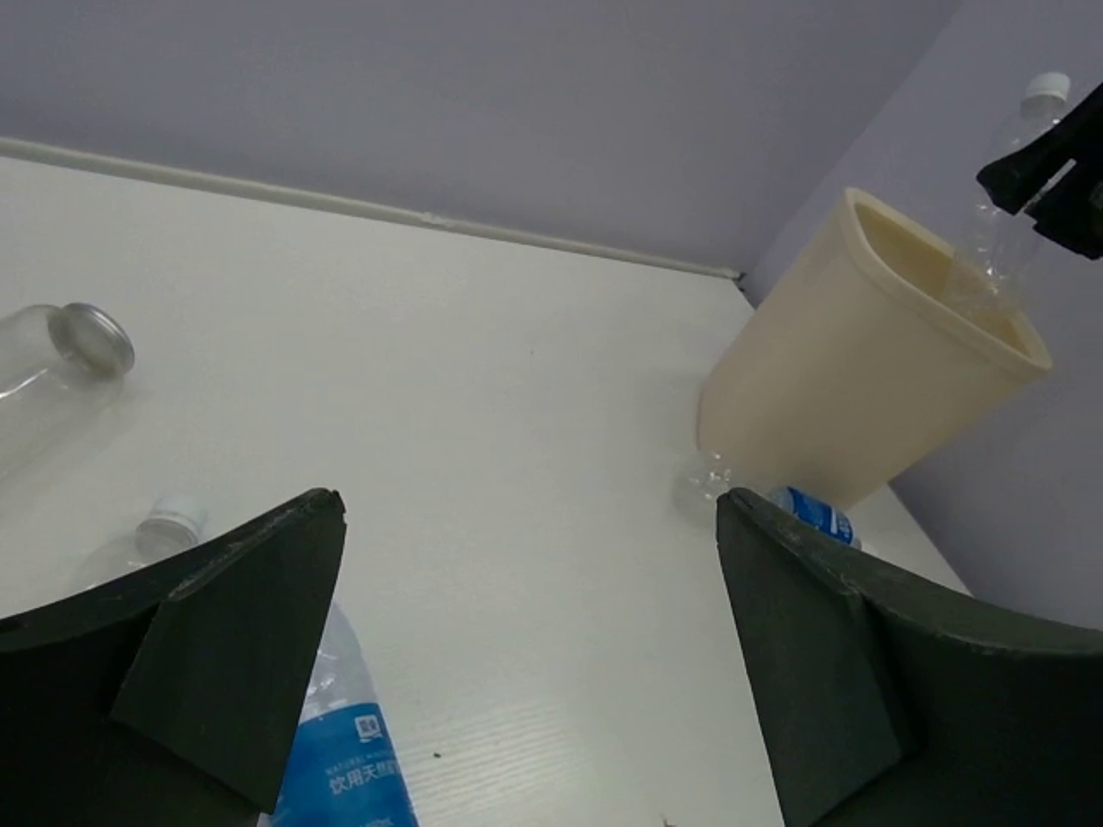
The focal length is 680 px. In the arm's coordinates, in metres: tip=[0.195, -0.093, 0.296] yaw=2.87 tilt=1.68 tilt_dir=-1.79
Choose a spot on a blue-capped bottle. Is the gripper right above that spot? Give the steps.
Blue-capped bottle: at (342, 779)
Going straight down, the gripper lands at: (313, 807)
Gap right in the image ≈ 0.009 m
Gap up in the image ≈ 0.012 m
Image right, in the arm's axes = (cos(yaw), sin(yaw)) = (cos(2.87), sin(2.87)) = (-0.963, 0.268)
Image up, in the arm's axes = (-sin(yaw), cos(yaw)) = (-0.268, -0.963)
Move = gap right × image right + gap up × image up = 0.009 × (-0.963, 0.268) + 0.012 × (-0.268, -0.963) = (-0.012, -0.009) m
New position = tip + move = (0.195, -0.093) + (-0.012, -0.009) = (0.183, -0.102) m
Distance to move = √((-0.012)² + (-0.009)²) = 0.015 m
Lined up (within 0.02 m)? 0.015 < 0.02, so yes
